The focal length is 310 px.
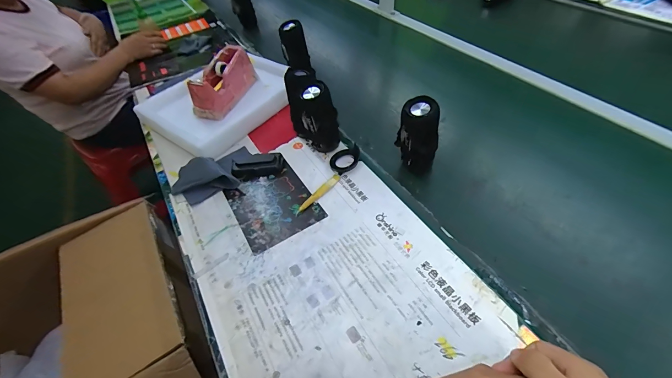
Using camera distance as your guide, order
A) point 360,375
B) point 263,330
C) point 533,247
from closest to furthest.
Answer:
point 360,375 < point 263,330 < point 533,247

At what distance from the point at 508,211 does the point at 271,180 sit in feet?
1.479

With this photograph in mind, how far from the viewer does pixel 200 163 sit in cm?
65.4

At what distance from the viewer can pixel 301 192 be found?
0.605m

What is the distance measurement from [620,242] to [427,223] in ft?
0.982

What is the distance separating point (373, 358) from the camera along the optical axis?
0.405 m

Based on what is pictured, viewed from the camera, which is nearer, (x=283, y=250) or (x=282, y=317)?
(x=282, y=317)

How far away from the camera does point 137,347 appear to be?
68.1 centimetres

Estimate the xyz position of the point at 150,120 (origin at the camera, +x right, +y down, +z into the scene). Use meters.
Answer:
(-0.473, -0.173, 0.783)

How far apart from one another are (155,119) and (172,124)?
0.040 m

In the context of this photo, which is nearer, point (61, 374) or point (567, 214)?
point (567, 214)

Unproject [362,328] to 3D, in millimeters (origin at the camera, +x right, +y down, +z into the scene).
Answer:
(37, 195, 433)

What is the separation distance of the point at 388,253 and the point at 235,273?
0.253 meters

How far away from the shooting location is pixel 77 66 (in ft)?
3.638

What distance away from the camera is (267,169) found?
641 mm

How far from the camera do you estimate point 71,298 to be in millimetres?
740

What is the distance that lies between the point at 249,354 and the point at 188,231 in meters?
0.259

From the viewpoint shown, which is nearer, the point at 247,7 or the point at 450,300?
the point at 450,300

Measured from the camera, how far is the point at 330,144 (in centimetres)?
65.6

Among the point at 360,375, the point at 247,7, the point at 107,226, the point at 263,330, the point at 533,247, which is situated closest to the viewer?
the point at 360,375

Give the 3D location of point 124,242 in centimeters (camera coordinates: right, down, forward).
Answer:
(-50.0, 12.7, 72.6)

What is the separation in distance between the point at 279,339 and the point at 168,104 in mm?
691

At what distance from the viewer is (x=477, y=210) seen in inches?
21.48
